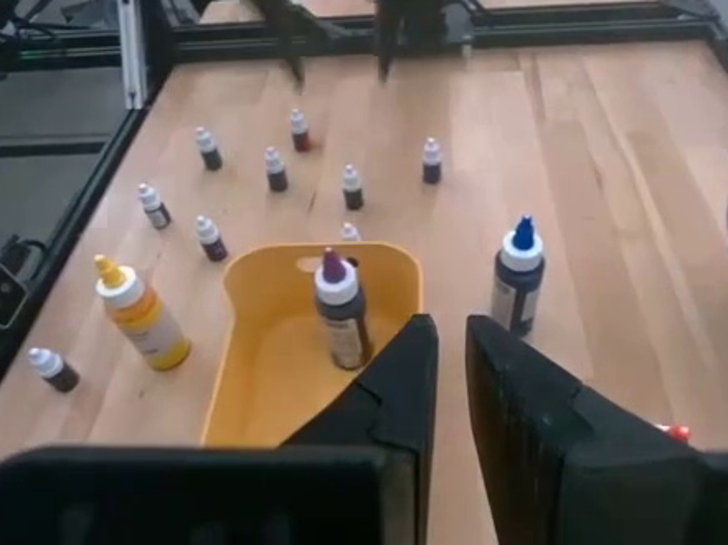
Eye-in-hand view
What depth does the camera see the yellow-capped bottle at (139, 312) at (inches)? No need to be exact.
Roughly 15 in.

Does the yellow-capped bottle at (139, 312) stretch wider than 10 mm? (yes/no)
Yes.

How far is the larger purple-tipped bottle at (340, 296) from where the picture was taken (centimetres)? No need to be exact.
Maybe 35 cm.

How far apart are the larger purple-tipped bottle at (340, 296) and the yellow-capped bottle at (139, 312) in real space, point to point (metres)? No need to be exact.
Just about 0.15 m.

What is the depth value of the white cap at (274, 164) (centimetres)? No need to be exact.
Around 54 cm.

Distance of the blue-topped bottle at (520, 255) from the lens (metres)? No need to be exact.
Estimated at 0.36 m.

